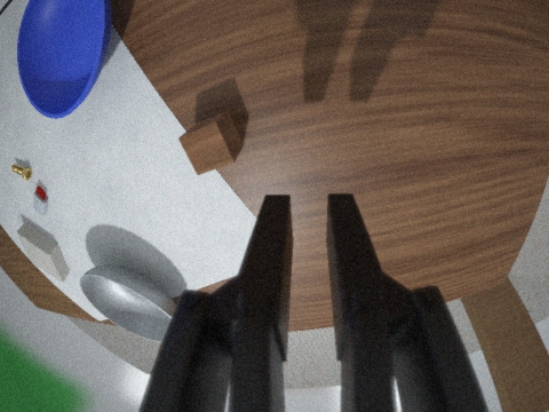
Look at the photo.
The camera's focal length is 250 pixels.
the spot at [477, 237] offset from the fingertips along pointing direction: 6.3 cm.
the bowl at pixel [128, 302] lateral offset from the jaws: Left by 22.2 cm.
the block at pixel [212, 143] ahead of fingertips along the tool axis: 3.4 cm.
